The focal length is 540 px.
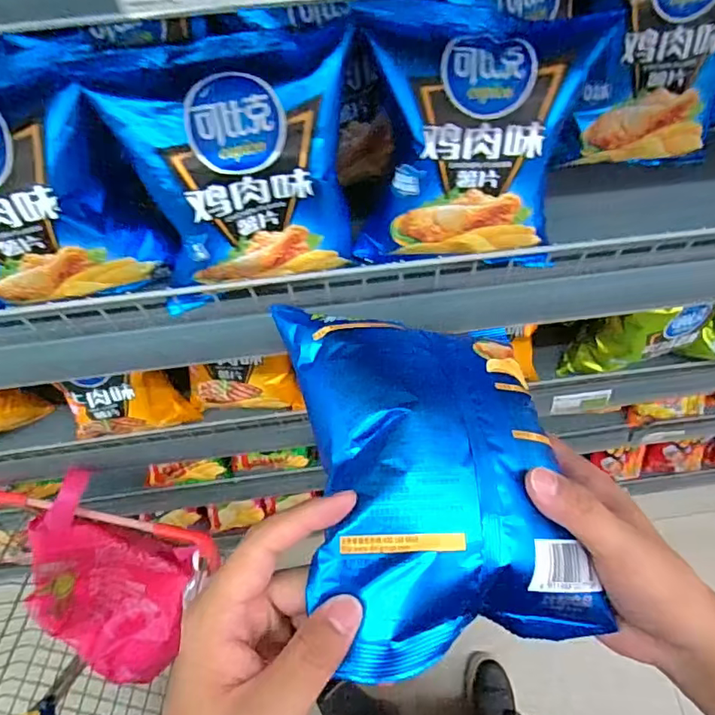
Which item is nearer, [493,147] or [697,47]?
[493,147]

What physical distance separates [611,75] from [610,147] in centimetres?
6.1

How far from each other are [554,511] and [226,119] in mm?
277

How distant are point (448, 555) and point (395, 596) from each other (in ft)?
0.095

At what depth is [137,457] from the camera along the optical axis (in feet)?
2.898

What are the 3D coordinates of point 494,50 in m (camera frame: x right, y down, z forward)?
(0.084, -0.188, 0.333)

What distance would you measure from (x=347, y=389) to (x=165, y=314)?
0.777 ft

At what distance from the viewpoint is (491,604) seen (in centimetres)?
25.0

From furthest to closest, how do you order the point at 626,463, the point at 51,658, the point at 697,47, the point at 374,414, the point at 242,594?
the point at 626,463
the point at 51,658
the point at 697,47
the point at 374,414
the point at 242,594

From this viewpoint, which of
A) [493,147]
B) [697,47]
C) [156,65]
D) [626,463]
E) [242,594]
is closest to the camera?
[242,594]

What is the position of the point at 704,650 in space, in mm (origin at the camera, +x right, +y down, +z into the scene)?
(166, 140, 259)

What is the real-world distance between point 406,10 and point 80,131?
21.5cm

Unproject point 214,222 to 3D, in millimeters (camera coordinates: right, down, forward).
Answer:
(-93, -88, 351)

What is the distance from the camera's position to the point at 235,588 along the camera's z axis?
8.77 inches

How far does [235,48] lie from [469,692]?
4.624ft

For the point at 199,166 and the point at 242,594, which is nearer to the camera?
the point at 242,594

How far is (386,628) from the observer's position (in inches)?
9.16

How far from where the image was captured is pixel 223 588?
8.78 inches

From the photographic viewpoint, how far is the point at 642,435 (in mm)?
1064

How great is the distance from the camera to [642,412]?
102.7 cm

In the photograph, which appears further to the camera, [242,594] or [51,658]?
[51,658]

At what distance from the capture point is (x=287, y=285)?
0.428m

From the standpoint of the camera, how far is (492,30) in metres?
0.336
